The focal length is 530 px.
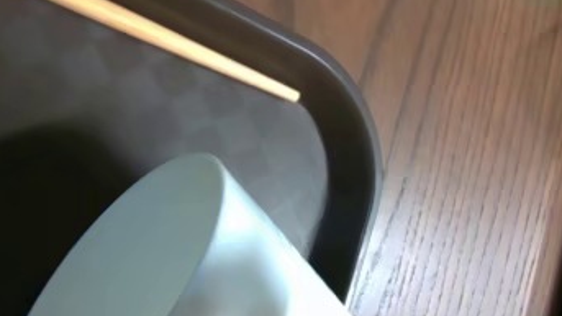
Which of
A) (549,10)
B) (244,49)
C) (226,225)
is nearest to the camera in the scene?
(226,225)

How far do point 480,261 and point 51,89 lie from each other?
191mm

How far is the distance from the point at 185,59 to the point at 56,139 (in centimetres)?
4.8

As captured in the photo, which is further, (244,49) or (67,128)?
(244,49)

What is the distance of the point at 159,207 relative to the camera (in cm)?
12.8

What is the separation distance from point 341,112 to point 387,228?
54mm

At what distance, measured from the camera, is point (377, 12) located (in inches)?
8.47

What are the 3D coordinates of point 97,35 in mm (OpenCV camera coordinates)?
(-56, -37, 164)

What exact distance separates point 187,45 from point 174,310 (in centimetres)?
10.0

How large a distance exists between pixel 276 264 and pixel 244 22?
9.3cm

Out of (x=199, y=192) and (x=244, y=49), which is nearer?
(x=199, y=192)

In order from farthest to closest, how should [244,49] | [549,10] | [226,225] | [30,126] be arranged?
[549,10] → [244,49] → [30,126] → [226,225]

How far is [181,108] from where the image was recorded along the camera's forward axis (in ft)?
0.575

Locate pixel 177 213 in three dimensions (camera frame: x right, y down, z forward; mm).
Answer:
(-23, 12, 119)

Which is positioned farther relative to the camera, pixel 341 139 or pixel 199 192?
pixel 341 139

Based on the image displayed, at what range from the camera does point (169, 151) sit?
17.3 centimetres

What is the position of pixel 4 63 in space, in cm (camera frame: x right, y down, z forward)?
(-7.9, -2.7, 15.2)

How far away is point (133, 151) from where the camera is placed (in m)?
0.168

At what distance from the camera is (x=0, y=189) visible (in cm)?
15.1

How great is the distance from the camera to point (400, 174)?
220 mm

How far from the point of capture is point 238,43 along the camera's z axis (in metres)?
0.181

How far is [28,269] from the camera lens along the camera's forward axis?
0.154 meters

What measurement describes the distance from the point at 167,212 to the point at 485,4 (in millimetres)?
188
